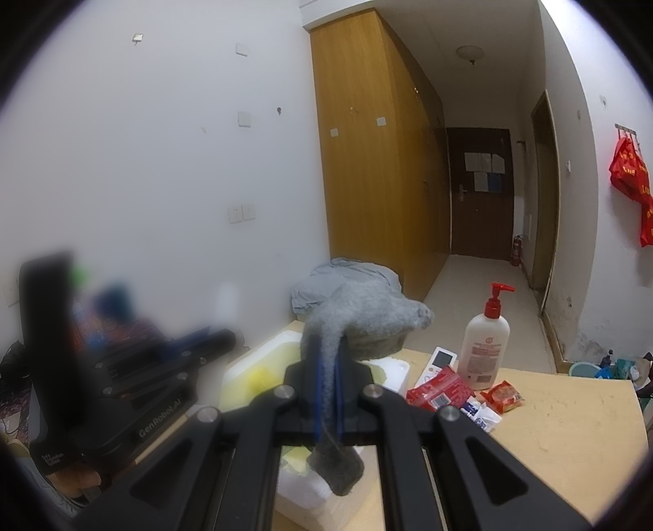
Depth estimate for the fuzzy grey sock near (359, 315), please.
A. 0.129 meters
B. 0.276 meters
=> A
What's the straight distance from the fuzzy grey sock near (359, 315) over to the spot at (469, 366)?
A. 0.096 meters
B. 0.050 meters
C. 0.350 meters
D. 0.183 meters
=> C
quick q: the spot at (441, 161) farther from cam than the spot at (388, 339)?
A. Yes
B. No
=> A
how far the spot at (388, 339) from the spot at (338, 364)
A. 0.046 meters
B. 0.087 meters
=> A
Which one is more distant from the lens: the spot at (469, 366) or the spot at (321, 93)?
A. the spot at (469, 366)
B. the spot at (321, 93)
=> B
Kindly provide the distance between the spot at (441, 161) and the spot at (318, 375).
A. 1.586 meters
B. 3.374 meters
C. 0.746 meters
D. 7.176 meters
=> B
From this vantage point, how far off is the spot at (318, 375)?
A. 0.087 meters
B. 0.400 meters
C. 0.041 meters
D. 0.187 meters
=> A
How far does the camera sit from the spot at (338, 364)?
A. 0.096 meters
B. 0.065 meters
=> A
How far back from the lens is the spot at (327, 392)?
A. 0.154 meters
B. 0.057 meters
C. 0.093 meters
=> C
